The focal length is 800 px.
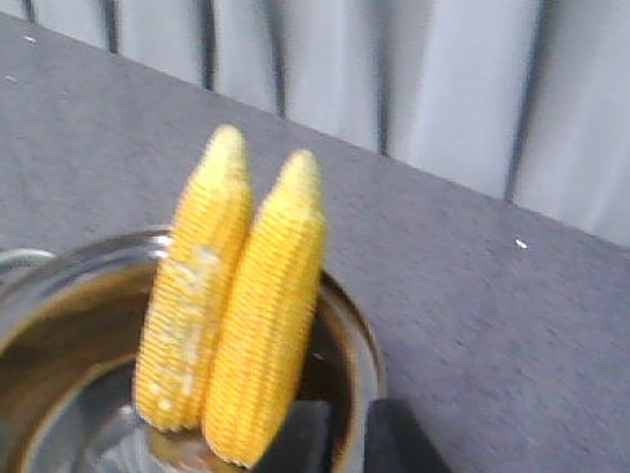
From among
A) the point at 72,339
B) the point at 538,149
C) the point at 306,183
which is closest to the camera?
the point at 306,183

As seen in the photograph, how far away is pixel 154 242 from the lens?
1.649 feet

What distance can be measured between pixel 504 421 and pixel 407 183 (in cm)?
27.2

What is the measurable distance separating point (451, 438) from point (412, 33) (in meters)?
0.355

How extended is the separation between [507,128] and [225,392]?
0.369 metres

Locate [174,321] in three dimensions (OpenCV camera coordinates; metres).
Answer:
(-0.081, 0.049, 0.461)

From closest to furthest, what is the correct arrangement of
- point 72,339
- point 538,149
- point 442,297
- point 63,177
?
point 72,339, point 442,297, point 538,149, point 63,177

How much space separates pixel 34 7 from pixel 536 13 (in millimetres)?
612

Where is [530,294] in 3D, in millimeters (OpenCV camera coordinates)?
(178, 48, 651)

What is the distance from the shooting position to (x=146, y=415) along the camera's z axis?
1.553ft

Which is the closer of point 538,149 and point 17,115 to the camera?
point 538,149

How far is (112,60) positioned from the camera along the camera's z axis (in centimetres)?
90.9

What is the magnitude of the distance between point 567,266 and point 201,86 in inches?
17.17

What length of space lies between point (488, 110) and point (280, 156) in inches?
8.22

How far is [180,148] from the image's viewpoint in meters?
0.793

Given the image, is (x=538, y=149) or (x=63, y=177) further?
(x=63, y=177)

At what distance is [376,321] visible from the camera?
2.057 ft

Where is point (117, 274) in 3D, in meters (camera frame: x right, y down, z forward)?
(-0.122, 0.024, 0.499)

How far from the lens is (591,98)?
65.2cm

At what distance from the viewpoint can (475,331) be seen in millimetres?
622

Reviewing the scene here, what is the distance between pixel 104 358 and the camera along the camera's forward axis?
51.5 centimetres

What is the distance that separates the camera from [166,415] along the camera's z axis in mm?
468

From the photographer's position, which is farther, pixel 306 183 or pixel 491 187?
pixel 491 187
